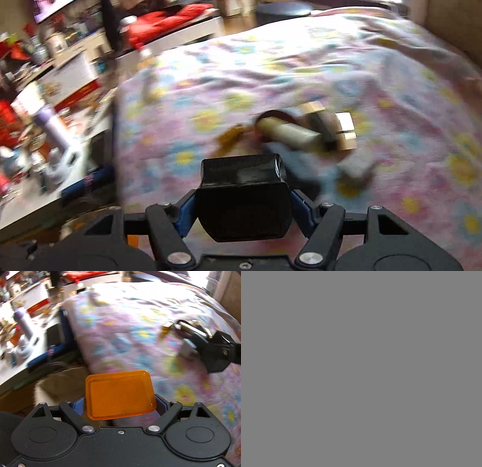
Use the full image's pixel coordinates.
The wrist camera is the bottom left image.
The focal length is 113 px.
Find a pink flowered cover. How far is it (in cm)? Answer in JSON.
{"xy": [120, 331], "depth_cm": 27.6}
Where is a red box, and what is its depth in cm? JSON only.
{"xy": [38, 306], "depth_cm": 51.2}
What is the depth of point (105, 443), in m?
0.050
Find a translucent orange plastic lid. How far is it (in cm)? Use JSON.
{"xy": [119, 394], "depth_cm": 12.4}
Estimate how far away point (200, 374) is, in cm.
21.0
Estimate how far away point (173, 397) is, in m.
0.193
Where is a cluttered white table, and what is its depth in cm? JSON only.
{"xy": [37, 349], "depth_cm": 37.3}
